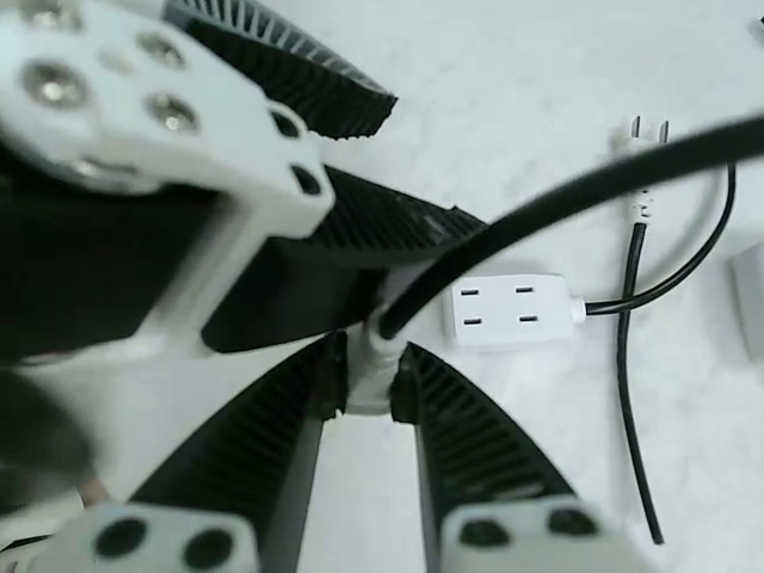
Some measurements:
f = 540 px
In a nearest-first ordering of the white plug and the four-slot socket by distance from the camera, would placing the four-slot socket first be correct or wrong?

wrong

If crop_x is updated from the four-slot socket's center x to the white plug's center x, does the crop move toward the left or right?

left

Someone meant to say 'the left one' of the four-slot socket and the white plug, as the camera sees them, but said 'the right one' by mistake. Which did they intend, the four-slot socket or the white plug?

the white plug

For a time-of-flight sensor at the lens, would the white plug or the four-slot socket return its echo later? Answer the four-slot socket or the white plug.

the four-slot socket

